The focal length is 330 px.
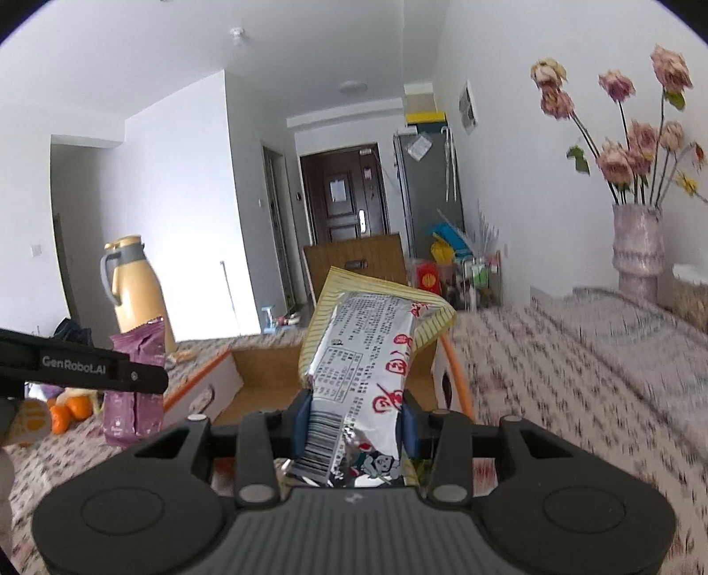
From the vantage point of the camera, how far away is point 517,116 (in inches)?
46.84

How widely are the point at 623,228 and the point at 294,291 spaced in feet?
12.567

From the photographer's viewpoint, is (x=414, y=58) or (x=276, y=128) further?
(x=276, y=128)

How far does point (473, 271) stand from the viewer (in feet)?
6.291

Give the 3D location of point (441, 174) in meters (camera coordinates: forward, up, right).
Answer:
(2.824, 1.370, 0.814)

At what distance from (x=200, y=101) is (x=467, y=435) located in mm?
3449

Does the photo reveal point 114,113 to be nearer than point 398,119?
Yes

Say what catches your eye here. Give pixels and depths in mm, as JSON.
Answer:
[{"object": "pink packet", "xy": [134, 420], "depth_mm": 160}]

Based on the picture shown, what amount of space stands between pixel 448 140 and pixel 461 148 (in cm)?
35.6

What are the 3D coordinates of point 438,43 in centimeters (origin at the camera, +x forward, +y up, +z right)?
(208.6, 245.4, 73.5)

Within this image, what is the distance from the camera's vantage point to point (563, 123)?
2.688ft

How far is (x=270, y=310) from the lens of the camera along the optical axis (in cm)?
321.8

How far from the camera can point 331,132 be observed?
4298mm

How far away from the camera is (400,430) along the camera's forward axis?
11.5 centimetres

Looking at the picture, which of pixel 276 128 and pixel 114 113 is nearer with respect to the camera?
pixel 114 113

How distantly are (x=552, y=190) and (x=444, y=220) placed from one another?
6.375 feet

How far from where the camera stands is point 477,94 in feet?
5.383

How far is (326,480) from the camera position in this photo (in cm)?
10.2
